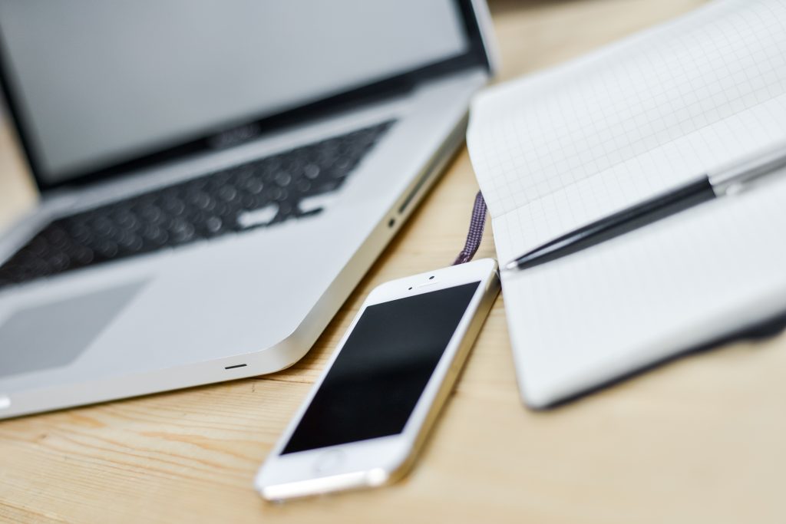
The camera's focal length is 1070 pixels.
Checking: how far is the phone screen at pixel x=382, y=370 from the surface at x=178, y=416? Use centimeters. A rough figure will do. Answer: 9 centimeters
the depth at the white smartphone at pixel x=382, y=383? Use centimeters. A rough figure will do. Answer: 38 centimeters
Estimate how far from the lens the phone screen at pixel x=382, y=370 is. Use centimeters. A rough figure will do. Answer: 39 centimeters
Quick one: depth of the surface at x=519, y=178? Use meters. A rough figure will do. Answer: 0.43 meters
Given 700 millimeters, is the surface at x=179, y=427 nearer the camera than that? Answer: Yes
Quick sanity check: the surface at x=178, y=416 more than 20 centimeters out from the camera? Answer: Yes
